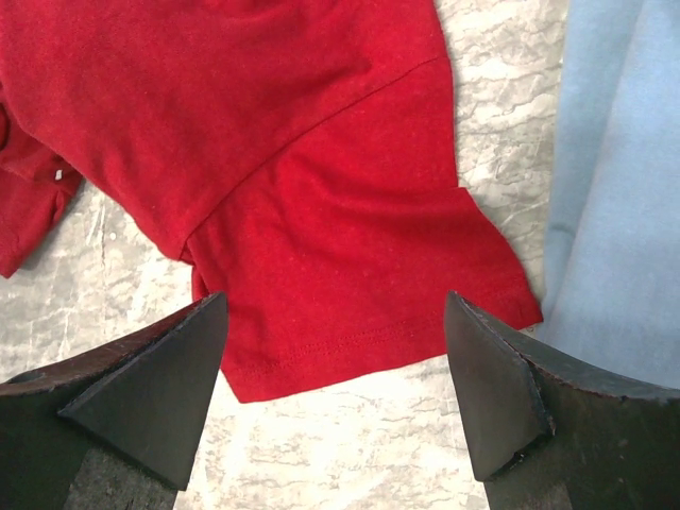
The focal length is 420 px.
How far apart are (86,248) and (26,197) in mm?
55

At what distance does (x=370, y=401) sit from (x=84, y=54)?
23.3 cm

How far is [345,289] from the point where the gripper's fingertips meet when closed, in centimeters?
9.8

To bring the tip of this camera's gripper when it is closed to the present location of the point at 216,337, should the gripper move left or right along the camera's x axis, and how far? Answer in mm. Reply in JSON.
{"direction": "left", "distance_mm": 38}

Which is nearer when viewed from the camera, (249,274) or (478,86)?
(478,86)

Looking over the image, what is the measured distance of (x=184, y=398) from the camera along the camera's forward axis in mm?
111

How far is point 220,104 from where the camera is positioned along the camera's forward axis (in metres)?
0.22

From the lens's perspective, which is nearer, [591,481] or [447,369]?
[591,481]

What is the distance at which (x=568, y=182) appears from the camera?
0.20m

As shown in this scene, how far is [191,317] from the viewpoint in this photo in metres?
0.12

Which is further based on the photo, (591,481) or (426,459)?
(426,459)

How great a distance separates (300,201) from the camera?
25.2cm

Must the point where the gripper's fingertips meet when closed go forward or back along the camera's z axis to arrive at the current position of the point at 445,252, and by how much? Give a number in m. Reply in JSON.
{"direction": "forward", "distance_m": 0.082}

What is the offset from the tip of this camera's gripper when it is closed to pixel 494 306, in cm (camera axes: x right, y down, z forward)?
(8.3, 1.0, 7.4)

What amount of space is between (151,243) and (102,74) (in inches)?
4.53

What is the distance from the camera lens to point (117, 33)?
19.5 centimetres

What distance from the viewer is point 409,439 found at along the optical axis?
0.797ft

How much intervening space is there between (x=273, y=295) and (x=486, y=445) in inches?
6.94

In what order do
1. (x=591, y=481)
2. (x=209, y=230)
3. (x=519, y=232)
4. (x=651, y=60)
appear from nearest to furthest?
(x=591, y=481)
(x=651, y=60)
(x=519, y=232)
(x=209, y=230)

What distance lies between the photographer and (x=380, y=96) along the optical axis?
237 millimetres

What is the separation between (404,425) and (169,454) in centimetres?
16.8

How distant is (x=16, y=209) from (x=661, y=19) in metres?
0.39

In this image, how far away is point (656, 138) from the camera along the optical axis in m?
0.16

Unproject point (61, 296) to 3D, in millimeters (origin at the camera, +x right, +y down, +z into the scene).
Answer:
(-210, 32, 302)

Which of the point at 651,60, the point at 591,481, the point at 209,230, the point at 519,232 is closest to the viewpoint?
the point at 591,481

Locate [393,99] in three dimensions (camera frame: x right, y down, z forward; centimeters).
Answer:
(2.5, -8.7, 23.5)

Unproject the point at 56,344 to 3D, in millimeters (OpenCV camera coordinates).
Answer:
(-215, 68, 304)
